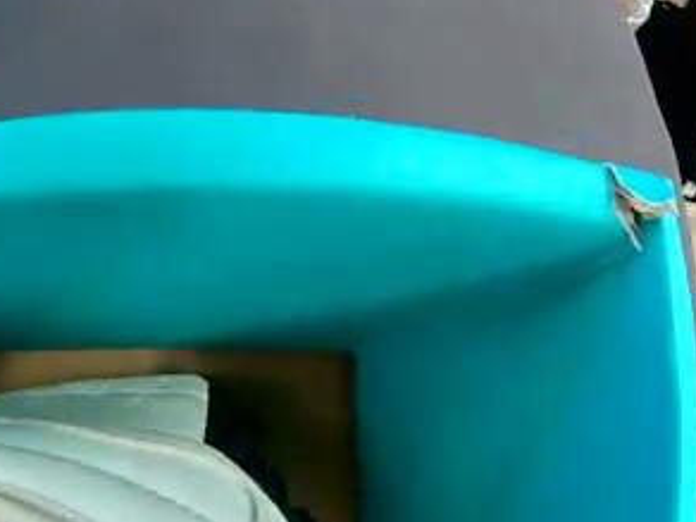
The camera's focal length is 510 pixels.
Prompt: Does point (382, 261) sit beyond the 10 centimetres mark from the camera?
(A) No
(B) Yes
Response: A

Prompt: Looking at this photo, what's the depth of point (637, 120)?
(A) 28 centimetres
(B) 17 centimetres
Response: A

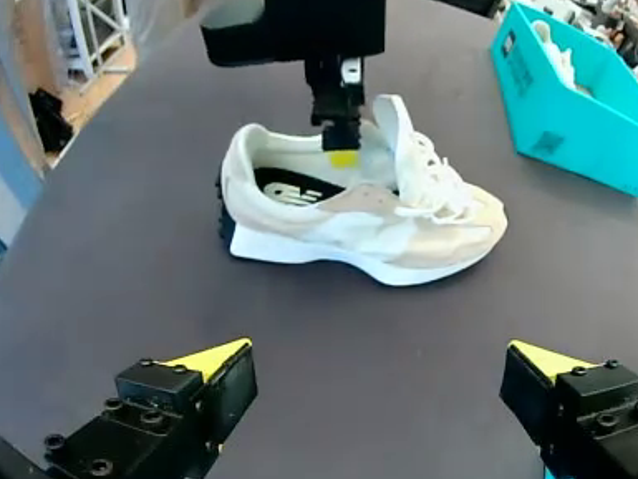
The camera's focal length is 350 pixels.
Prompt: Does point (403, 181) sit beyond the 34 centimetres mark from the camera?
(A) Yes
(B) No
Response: B

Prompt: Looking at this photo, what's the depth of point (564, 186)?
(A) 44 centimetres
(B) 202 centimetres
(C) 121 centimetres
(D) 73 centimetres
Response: A

